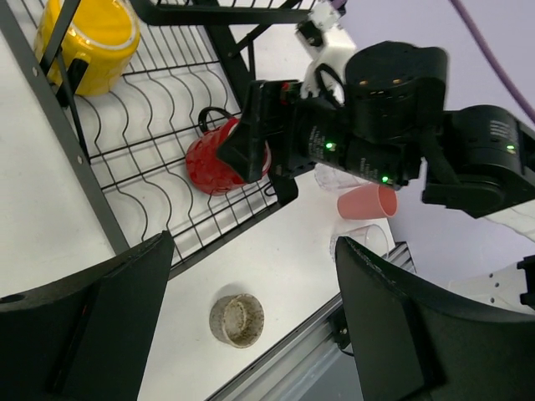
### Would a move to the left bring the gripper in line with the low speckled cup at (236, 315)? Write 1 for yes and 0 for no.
1

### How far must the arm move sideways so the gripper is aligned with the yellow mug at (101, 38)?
15.8 centimetres left, more or less.

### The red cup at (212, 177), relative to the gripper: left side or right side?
My answer: left.

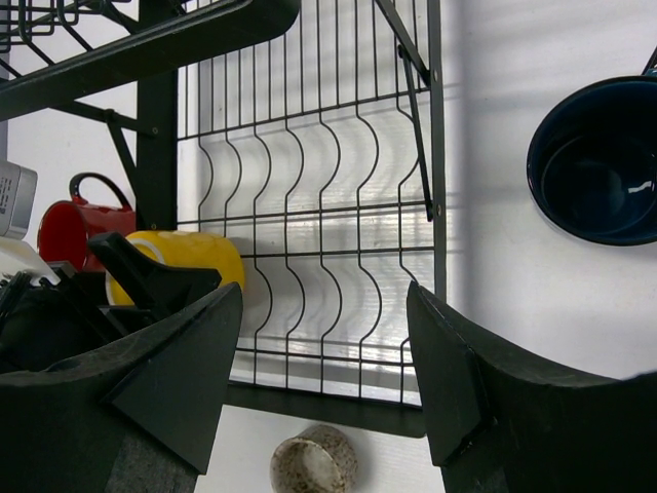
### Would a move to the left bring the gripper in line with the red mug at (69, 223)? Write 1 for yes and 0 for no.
1

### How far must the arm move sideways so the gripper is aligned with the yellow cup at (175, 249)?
12.7 centimetres left, more or less.

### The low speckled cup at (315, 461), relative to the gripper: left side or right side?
My answer: left.

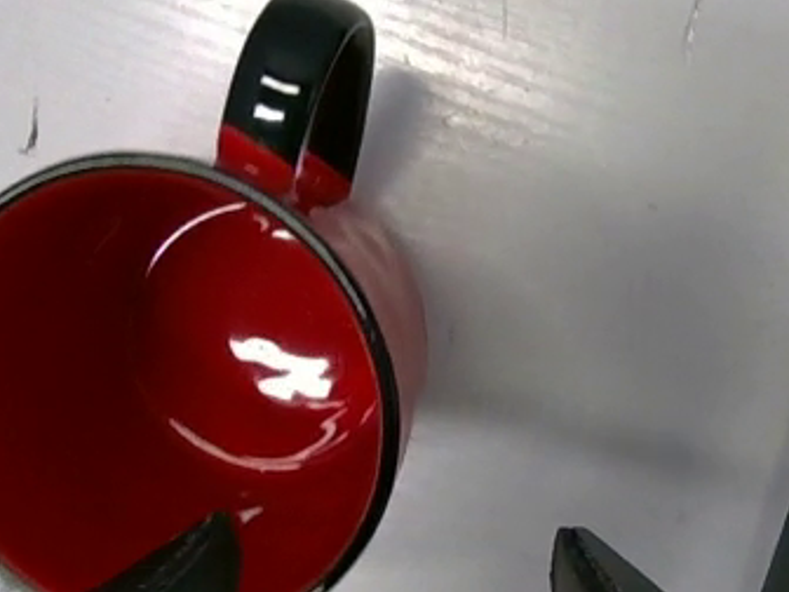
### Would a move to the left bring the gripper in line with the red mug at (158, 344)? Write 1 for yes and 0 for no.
1

